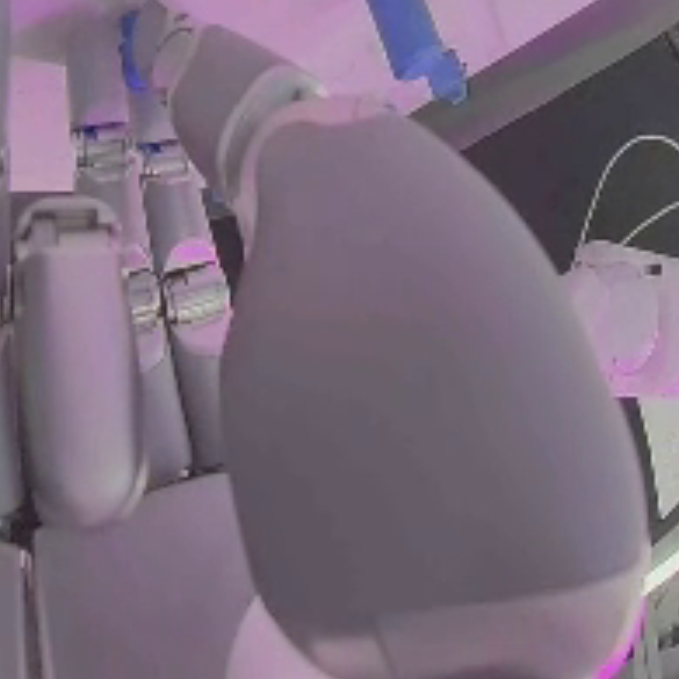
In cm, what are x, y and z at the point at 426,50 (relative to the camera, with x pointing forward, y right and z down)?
(11.5, 2.5, -6.1)

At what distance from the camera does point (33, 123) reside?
148 millimetres

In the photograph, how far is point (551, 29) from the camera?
328 millimetres

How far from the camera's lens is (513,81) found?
0.451 metres

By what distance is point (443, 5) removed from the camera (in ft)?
0.678

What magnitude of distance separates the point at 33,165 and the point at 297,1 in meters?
0.135

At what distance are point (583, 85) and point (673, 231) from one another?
0.823 feet

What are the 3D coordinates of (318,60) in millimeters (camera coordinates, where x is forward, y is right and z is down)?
(209, -9, -107)

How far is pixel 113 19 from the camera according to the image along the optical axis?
11.6cm

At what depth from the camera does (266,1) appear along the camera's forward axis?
0.147 metres

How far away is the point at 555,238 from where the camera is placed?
0.744 metres

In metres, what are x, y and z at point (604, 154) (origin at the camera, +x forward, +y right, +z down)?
(0.686, 0.443, -0.217)

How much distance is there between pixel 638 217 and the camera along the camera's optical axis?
2.256ft

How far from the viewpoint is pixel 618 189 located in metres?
0.690
